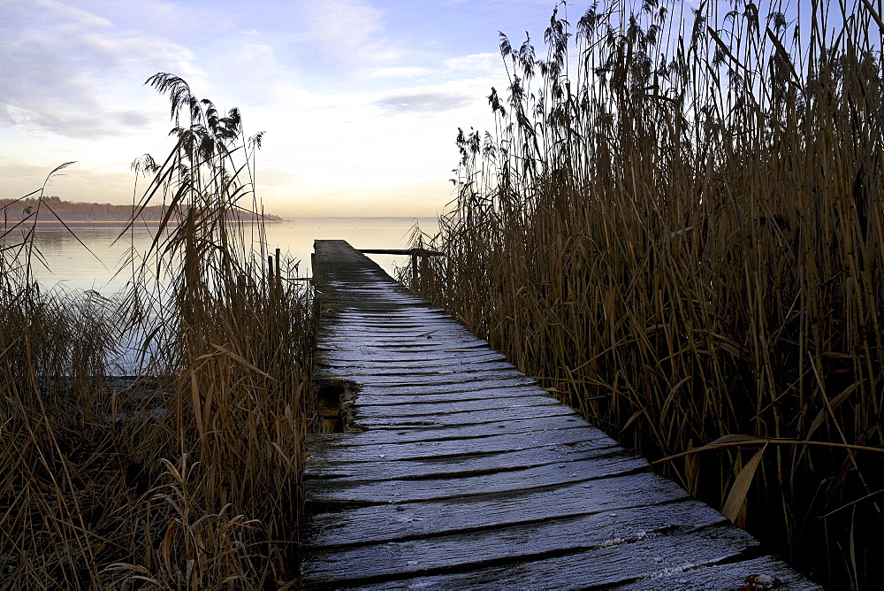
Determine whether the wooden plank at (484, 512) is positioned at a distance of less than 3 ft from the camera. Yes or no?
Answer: No.
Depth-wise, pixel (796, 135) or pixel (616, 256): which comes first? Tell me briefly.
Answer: pixel (796, 135)
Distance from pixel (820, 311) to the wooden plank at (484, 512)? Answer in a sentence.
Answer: That's roughly 3.8 ft.
